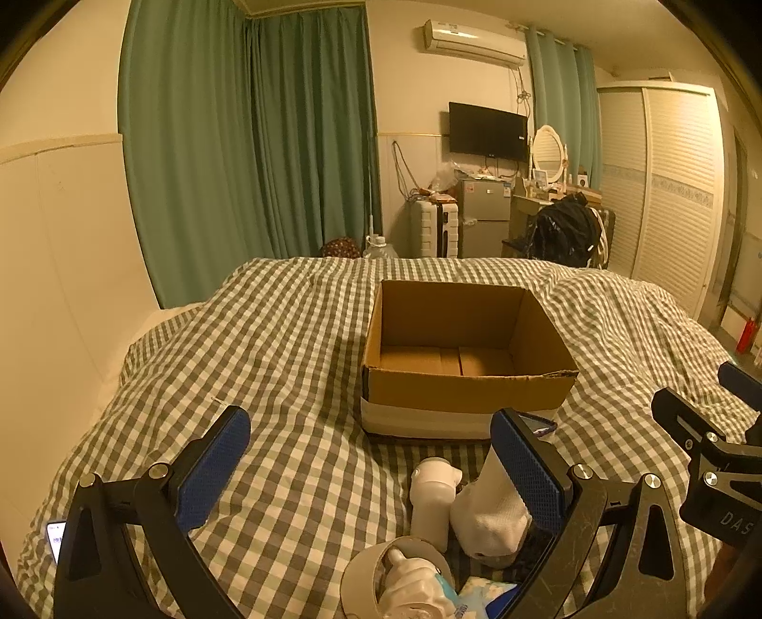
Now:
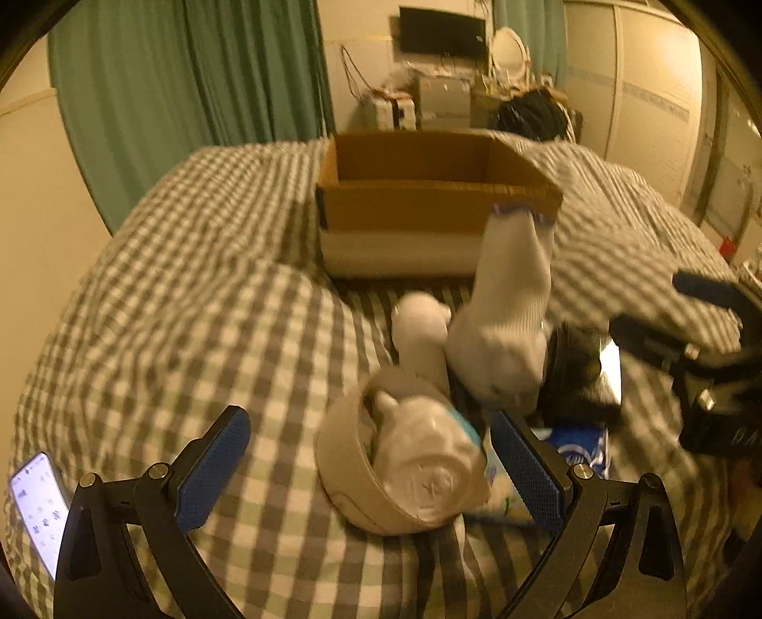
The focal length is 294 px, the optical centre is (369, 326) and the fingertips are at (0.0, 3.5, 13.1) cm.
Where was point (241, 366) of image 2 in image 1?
[290, 521]
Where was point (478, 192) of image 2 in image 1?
[500, 379]
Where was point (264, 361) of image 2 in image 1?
[308, 519]
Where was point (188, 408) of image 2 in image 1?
[248, 544]
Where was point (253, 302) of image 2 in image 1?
[300, 463]
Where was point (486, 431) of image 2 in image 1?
[469, 577]
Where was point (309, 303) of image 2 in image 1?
[346, 467]
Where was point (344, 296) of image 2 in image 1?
[375, 452]
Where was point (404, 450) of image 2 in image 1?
[401, 598]
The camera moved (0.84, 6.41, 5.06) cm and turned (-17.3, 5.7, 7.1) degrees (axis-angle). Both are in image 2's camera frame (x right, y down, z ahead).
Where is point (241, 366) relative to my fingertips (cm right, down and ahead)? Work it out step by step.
Same point in image 1: (290, 521)
Lens distortion: too large to triangulate
Depth by eye ≈ 13.6 cm
Right of the camera ≈ -6.4 cm
Down from the camera ≈ 2.0 cm
Offset = (right, down, depth) − fingertips = (-6.4, 2.0, 13.6) − (0.0, 3.5, 13.1) = (-6.4, -1.5, 0.5) cm
Between the fingers? no
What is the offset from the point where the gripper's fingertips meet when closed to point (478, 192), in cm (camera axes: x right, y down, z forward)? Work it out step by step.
Same point in image 1: (500, 379)
Lens distortion: too large to triangulate
Depth by eye ≈ 19.6 cm
Right of the camera ≈ 8.3 cm
Down from the camera ≈ -10.2 cm
Offset = (right, down, depth) − fingertips = (8.3, -10.2, 19.6) − (0.0, 3.5, 13.1) = (8.3, -13.7, 6.5) cm
Between the fingers? no
